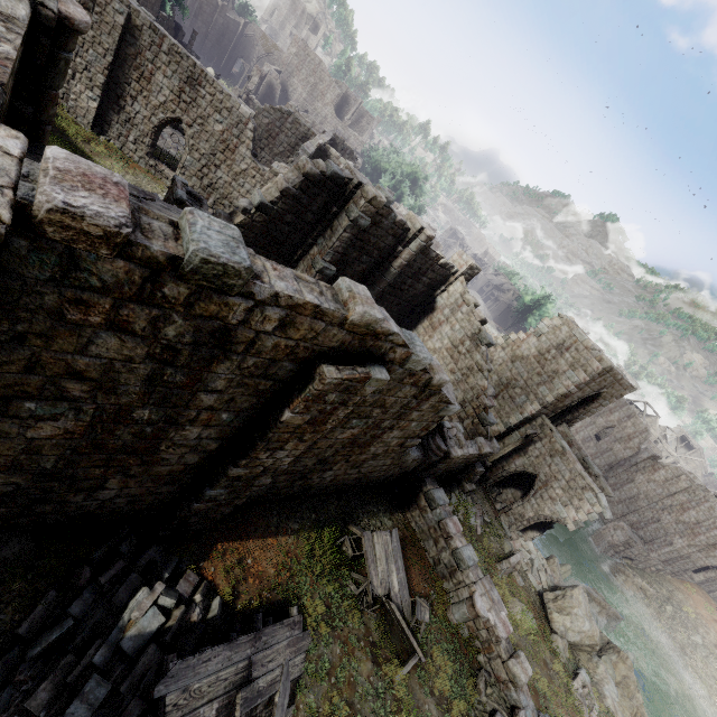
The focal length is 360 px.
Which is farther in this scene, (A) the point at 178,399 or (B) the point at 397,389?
(B) the point at 397,389

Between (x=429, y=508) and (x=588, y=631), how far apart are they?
10.2 metres

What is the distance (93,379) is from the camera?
4328 mm

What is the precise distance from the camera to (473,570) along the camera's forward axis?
42.9ft

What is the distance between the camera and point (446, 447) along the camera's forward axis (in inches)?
553

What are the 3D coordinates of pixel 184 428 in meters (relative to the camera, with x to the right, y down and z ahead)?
(-2.88, 1.16, 5.93)

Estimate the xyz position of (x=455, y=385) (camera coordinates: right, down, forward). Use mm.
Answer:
(5360, 1518, 19828)

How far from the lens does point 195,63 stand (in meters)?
18.3

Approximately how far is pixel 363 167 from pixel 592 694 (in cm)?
8566

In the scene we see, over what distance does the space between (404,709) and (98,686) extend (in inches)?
286

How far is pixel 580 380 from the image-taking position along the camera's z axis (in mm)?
19750

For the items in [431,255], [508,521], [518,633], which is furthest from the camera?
[508,521]

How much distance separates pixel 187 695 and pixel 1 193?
24.8 ft

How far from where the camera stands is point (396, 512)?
581 inches

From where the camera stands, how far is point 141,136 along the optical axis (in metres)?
20.2

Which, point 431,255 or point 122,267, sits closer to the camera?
point 122,267

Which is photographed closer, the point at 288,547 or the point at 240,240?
the point at 240,240

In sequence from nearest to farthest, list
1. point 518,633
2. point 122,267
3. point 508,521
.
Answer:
point 122,267 → point 518,633 → point 508,521

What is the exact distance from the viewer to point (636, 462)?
41562 millimetres

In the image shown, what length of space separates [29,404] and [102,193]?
2.93 m

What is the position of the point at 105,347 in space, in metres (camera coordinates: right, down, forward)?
(-2.83, -0.12, 4.02)

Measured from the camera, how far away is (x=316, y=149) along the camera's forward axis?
27.4 metres

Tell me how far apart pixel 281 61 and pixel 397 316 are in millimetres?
69264
